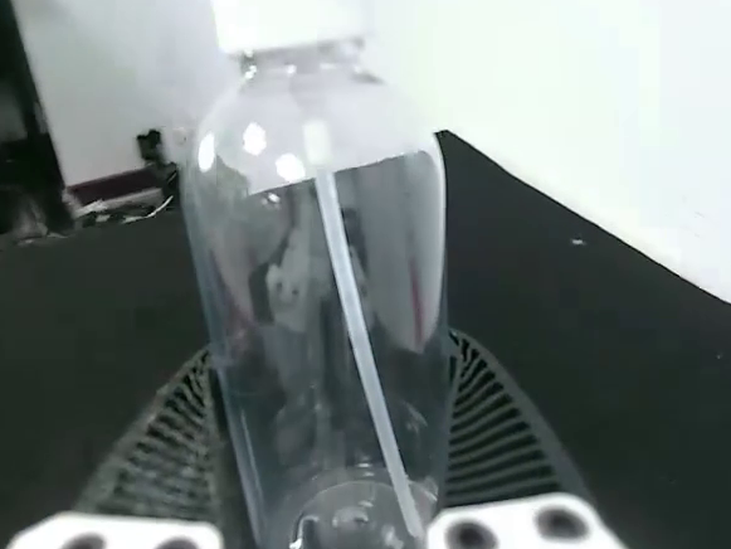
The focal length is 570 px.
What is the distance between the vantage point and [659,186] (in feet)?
1.303

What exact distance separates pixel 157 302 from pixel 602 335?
0.896ft

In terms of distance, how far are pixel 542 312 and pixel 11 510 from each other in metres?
0.302

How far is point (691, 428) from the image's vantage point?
0.303m

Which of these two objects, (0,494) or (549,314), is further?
(549,314)

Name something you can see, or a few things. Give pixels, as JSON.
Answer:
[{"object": "capped bottle", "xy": [316, 218]}]

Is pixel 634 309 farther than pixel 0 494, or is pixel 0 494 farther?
pixel 634 309

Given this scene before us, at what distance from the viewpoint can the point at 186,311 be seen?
13.44 inches

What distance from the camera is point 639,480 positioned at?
0.279 metres

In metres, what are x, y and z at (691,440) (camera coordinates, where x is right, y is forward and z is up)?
(0.169, 0.298, -0.086)

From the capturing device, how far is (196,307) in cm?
34.3

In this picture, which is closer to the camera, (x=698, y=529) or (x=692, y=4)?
(x=698, y=529)

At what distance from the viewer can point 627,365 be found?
0.337 meters

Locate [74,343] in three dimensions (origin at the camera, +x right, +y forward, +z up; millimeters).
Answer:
(-160, 319, -38)

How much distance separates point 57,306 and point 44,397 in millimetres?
69

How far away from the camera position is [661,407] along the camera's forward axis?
31.4 cm

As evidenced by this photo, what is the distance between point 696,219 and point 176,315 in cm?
34.1

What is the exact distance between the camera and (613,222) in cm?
44.1
